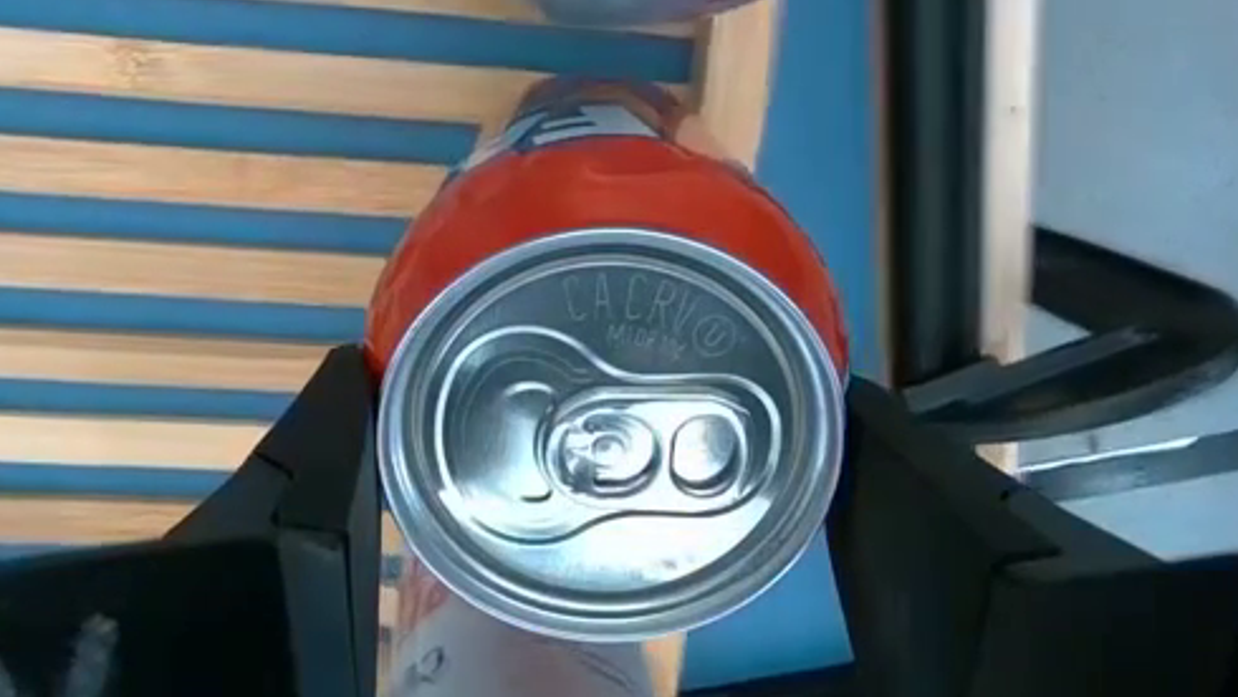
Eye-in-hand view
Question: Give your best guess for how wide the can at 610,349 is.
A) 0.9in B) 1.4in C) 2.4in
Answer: C

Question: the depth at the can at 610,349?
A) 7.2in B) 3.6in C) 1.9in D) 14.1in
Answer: B

